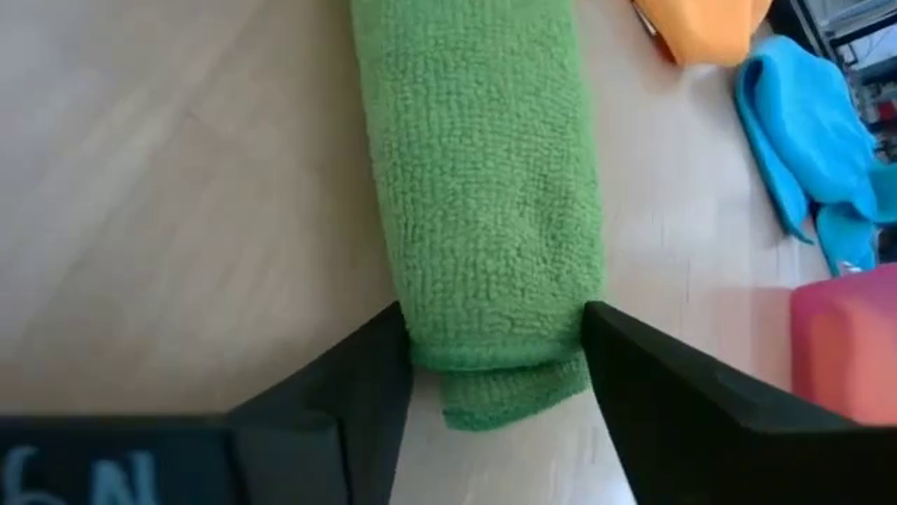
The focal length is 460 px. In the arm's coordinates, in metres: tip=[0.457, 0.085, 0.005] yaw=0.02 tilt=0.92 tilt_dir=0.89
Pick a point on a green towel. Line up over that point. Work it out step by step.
Green towel: pixel (474, 93)
Going straight down, the gripper lands at: (493, 330)
Offset right in the picture: about -0.022 m
Offset up in the picture: about 0.046 m
Picture right, in the arm's axes = (cos(yaw), sin(yaw)) = (cos(0.02), sin(0.02)) = (1.000, 0.020)
Picture up, in the arm's axes = (-sin(yaw), cos(yaw)) = (-0.020, 1.000)
Move = offset right * picture right + offset up * picture up = -0.022 * (1.000, 0.020) + 0.046 * (-0.020, 1.000) = (-0.023, 0.046) m
New position = tip + move = (0.457, 0.085) + (-0.023, 0.046) = (0.434, 0.131) m
Length of the move = sqrt((-0.023)^2 + 0.046^2) = 0.051 m
Lined up before the move (within 0.02 m)? 0.051 >= 0.02, so no
